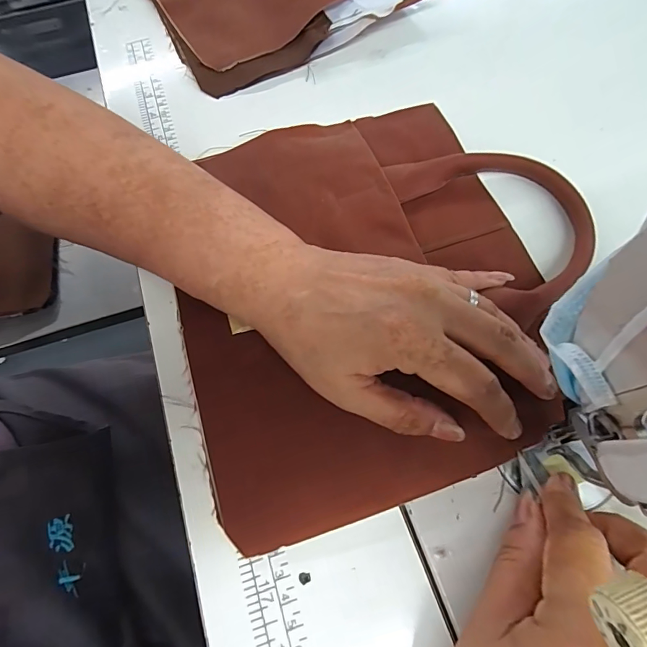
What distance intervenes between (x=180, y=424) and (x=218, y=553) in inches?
2.62

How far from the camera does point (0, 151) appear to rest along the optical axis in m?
0.20

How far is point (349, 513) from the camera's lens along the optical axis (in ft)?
0.72

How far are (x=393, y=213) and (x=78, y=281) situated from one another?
0.48m

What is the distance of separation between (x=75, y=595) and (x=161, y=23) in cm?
43.4

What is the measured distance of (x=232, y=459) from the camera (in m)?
0.23

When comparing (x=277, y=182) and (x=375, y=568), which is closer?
(x=375, y=568)

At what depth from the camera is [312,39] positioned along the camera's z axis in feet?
1.09

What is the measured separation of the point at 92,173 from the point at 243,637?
23.8cm

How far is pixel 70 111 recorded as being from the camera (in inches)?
8.37

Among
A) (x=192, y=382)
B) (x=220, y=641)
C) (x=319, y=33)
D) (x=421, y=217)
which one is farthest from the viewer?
(x=319, y=33)

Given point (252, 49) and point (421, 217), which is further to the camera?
point (252, 49)

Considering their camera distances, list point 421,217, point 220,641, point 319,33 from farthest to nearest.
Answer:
point 319,33, point 421,217, point 220,641

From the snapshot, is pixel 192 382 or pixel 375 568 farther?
pixel 192 382

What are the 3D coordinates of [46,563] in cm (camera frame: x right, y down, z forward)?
(-13.3, 11.3, 20.6)

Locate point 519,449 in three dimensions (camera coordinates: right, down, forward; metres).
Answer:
(0.101, 0.064, 0.237)

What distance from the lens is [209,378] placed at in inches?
9.77

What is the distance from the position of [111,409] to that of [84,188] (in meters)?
0.19

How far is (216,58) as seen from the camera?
33.7 centimetres

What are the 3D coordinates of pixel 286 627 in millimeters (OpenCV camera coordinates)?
(-18, 139, 210)

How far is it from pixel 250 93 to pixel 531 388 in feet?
0.97

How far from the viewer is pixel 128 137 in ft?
0.73

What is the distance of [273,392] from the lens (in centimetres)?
24.7
